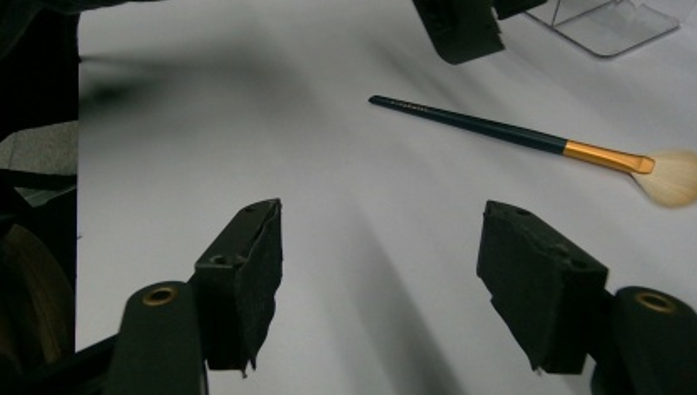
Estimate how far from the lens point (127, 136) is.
~25.4 cm
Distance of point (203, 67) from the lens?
~28.8 cm
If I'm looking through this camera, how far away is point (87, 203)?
~22.1 cm
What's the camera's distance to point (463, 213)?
~17.1 cm
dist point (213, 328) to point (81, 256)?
~17.3 cm
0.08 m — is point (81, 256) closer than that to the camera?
no
